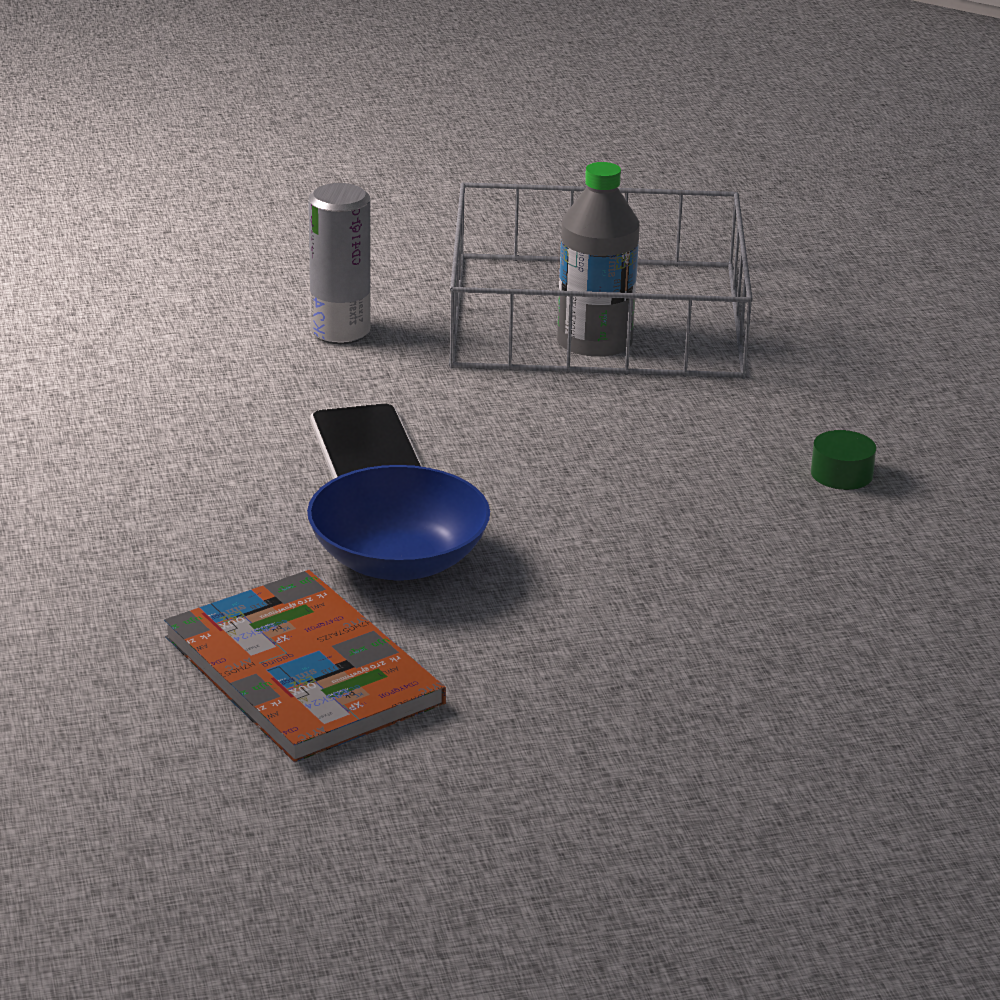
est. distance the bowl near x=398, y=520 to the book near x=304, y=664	22 cm
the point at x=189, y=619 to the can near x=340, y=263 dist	47 cm
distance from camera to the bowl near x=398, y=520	193 cm
